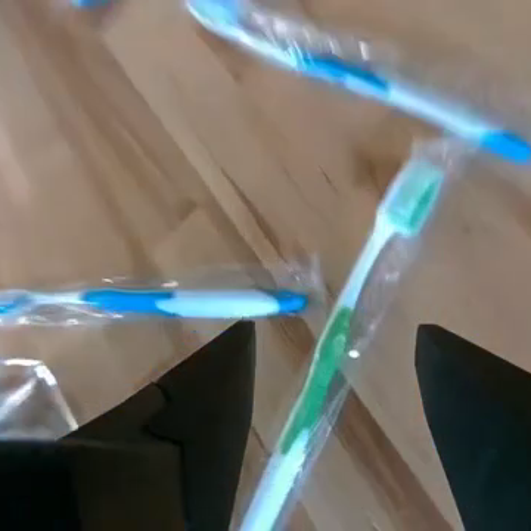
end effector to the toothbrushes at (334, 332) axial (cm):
7.8
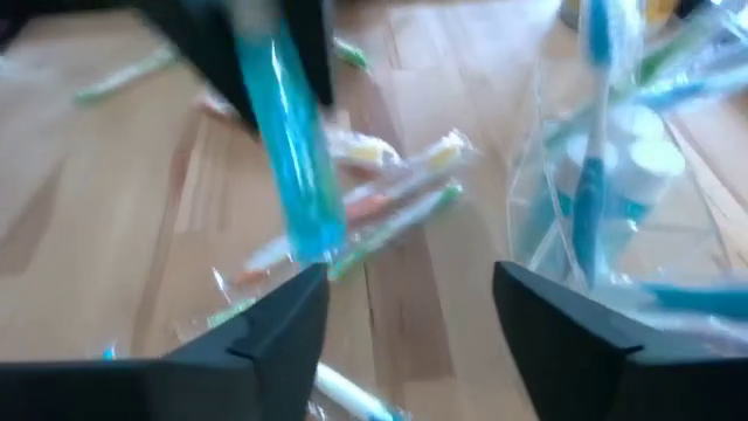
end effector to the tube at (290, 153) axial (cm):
2.1
